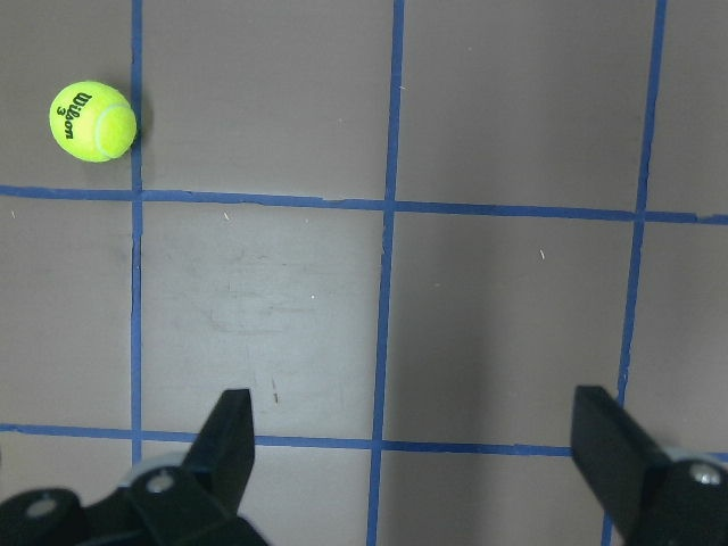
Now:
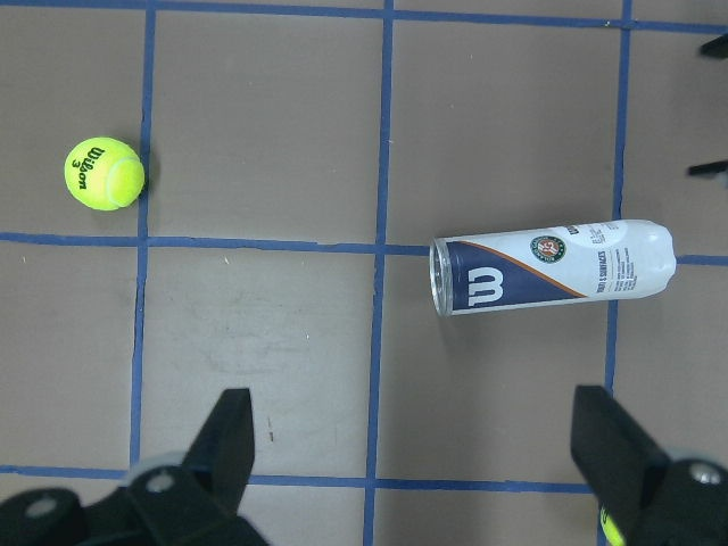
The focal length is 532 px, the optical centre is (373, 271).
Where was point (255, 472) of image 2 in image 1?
[259, 436]
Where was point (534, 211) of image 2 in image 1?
[555, 165]
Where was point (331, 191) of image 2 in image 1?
[337, 142]
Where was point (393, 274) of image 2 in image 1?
[402, 232]
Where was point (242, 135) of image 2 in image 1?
[241, 80]
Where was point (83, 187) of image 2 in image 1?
[70, 136]
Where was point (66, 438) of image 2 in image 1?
[66, 397]
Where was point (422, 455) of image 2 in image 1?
[430, 418]
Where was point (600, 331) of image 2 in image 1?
[619, 294]
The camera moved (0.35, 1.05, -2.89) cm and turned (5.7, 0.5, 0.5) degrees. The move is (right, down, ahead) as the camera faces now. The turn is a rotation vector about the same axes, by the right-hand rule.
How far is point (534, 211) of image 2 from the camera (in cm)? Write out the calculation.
In image 1: (555, 165)
Lens distortion: small
Without the rotation = (555, 165) rotated by (-5.7, -0.5, -0.5) degrees = (547, 218)
Parallax in x = 547 - 534 = 13 px
Pixels from centre = 547 - 373 = 174 px
Depth = (focal length * move right - pixels from centre * move ahead) / parallax = (532 * 0.35 - 174 * (-2.89)) / 13 = (186.2 - (-502.86)) / 13 = 689.06 / 13 = 53.0 cm
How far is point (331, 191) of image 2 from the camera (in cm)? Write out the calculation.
In image 1: (337, 142)
Lens distortion: small
Without the rotation = (337, 142) rotated by (-5.7, -0.5, -0.5) degrees = (332, 197)
Parallax in y = 197 - 191 = 6 px, too small to triangulate
Estimated depth ~ 53.6 cm
